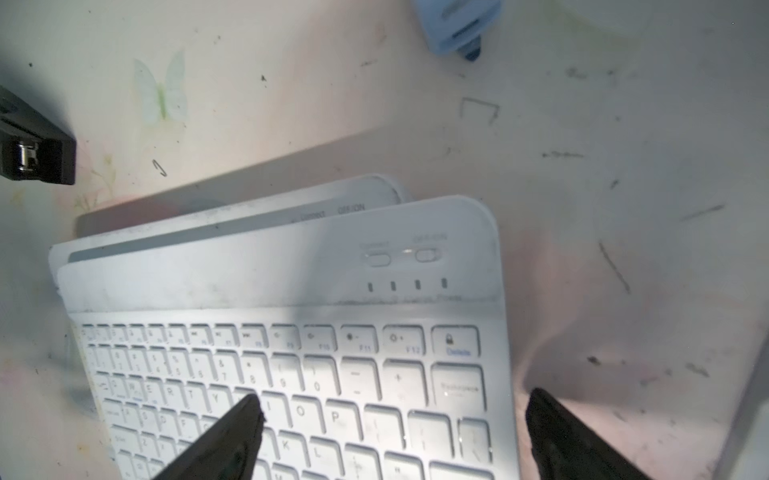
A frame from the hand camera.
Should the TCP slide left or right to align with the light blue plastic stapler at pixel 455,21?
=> right
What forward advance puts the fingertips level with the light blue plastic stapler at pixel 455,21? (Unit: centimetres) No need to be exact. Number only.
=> 3
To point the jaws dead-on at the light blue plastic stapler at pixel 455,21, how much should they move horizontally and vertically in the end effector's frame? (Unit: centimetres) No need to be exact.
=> right 2; up 11
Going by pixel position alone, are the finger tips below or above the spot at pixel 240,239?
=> below
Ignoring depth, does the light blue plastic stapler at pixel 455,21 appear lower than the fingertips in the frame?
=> no
